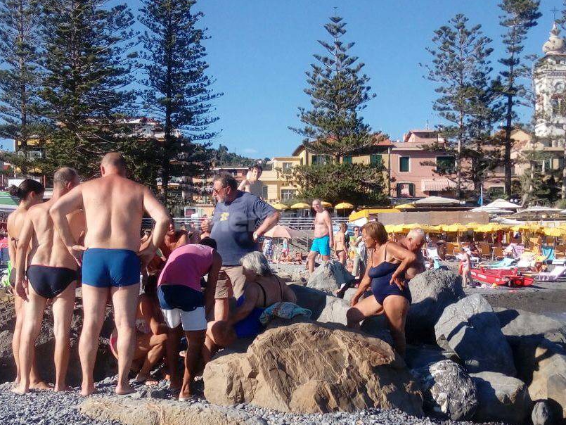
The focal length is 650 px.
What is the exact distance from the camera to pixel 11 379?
5243 millimetres

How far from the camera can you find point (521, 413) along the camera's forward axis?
523 centimetres

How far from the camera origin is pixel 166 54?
95.7ft

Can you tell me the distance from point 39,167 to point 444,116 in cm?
2294

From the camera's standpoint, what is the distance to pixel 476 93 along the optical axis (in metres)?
36.8

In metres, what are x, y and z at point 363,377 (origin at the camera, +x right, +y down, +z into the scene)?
(0.55, 1.14, 4.53)

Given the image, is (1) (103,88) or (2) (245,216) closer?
(2) (245,216)

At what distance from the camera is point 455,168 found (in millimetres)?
38964

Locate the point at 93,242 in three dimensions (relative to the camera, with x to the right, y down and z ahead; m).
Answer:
(-1.23, 0.19, 4.21)

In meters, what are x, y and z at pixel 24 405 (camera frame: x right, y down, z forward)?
(-1.61, 1.20, 4.02)

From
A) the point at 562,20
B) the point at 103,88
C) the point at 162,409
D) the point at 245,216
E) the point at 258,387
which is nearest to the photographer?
the point at 162,409

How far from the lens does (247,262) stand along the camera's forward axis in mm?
5093

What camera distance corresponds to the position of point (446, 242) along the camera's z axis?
872 inches

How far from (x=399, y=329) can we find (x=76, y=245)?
2.80m

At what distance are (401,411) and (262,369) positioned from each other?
39.1 inches

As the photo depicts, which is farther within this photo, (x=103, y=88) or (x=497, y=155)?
(x=497, y=155)

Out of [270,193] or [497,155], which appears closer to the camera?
[497,155]

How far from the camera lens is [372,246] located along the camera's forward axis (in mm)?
6013

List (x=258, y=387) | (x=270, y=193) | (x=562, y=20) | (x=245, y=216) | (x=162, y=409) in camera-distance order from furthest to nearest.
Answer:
(x=270, y=193) → (x=562, y=20) → (x=245, y=216) → (x=258, y=387) → (x=162, y=409)

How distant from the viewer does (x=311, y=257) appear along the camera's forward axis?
11.4 meters

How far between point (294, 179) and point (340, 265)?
29.1 m

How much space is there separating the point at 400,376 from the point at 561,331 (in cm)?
345

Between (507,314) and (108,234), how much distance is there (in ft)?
17.1
